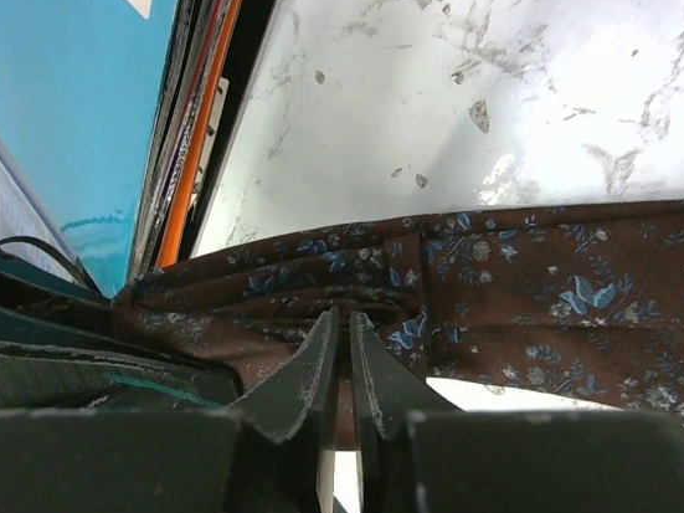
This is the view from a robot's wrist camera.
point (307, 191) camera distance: 228 millimeters
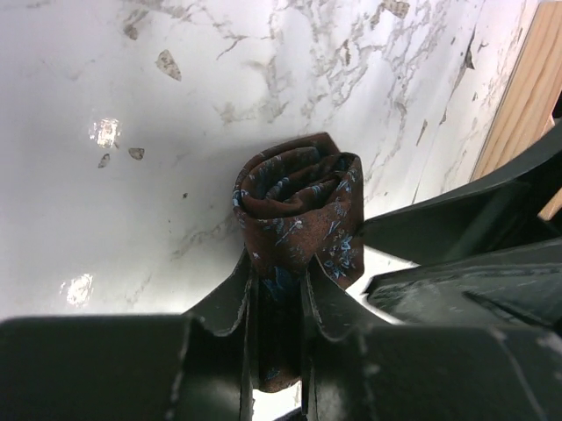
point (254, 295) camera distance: 92 millimeters
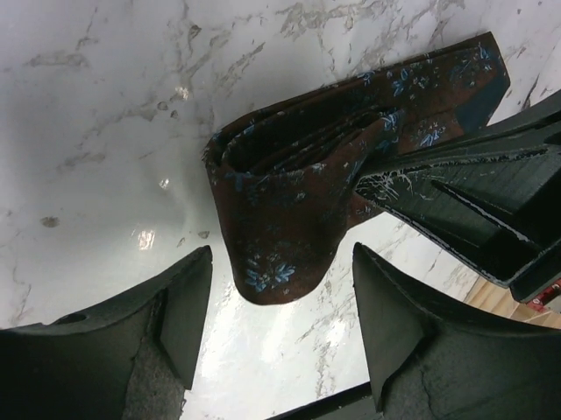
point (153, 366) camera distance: 84 millimeters
